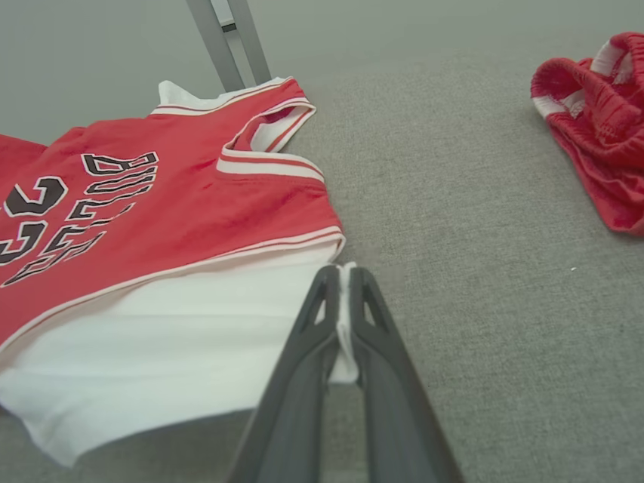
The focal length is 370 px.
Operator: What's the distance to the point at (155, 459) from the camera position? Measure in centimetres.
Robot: 15.5
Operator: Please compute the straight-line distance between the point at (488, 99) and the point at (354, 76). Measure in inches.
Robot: 5.9
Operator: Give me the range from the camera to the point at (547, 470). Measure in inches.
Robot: 4.7
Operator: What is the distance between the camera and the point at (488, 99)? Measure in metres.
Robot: 0.285
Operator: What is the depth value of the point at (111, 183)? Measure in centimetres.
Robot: 28.8
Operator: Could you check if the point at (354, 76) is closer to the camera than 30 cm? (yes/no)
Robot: No
